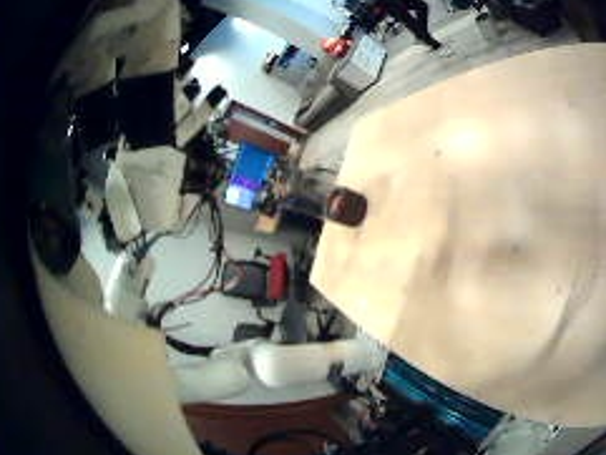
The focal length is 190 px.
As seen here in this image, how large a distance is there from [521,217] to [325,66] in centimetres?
394.8

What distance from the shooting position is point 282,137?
13.438ft

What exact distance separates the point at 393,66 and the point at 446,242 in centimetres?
284.8

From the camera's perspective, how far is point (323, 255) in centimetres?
76.2

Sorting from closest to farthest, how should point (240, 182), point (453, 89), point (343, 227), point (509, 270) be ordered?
point (509, 270) < point (453, 89) < point (343, 227) < point (240, 182)

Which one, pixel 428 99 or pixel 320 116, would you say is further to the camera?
pixel 320 116

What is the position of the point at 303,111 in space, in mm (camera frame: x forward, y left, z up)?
(3515, 127, 2335)

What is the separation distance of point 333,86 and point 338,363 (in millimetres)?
3192

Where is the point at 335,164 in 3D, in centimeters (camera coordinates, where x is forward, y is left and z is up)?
(253.1, -42.7, 87.6)

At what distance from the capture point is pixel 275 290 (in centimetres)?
198.5

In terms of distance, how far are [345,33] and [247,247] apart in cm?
379.1

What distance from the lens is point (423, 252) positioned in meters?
0.347

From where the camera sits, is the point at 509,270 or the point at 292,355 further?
the point at 292,355

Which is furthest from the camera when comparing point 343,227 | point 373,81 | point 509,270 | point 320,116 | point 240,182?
point 320,116

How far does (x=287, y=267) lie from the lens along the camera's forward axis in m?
2.042

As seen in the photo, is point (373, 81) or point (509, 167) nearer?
point (509, 167)

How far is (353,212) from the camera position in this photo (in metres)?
0.546

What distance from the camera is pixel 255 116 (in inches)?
150.57

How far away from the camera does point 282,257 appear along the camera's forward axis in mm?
2081

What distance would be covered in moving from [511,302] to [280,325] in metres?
1.774

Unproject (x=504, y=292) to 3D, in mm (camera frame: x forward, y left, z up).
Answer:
(179, -300, -122)

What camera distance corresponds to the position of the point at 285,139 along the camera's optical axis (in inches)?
162.23

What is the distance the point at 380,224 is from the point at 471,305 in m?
0.311
